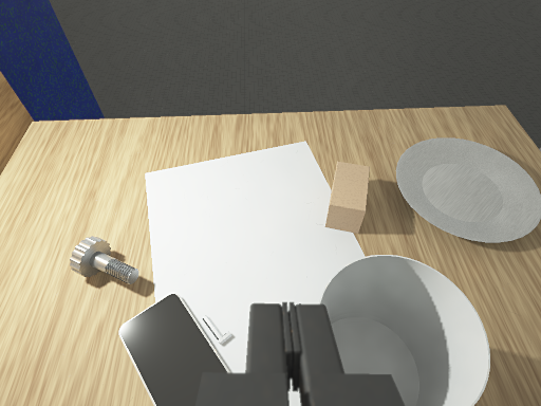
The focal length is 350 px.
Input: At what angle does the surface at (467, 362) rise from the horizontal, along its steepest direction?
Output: Approx. 89°
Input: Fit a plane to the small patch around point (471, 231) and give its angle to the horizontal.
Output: Approx. 22°
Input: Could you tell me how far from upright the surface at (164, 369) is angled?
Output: Approx. 90°
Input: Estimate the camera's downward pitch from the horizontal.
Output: Approx. 52°
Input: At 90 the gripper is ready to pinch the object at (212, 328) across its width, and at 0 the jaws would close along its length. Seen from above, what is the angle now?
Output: Approx. 50°
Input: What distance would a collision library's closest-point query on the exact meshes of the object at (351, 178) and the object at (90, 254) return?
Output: Approx. 24.4 centimetres
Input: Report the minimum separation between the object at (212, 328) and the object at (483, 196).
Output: Approx. 28.6 centimetres
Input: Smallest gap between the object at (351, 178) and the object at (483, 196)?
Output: Approx. 4.6 centimetres
